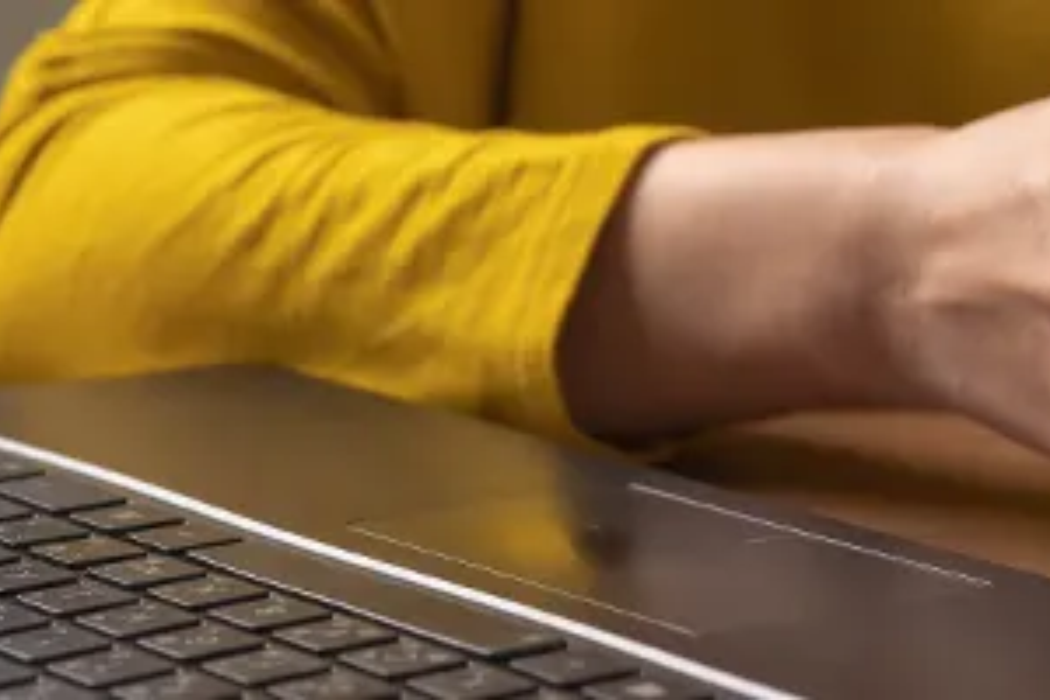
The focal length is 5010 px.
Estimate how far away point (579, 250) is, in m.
0.947
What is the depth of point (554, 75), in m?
1.123
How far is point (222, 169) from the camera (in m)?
0.990
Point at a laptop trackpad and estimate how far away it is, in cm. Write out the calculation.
Pixel: (659, 565)
Edges: (351, 530), (974, 586)
Size in the image = sqrt((974 - 351)**2 + (586 - 530)**2) = 626 px
True size ~ 9.5 cm
Distance = focal length * true size / size in the image = 5010 * 9.5 / 626 = 76.0 cm
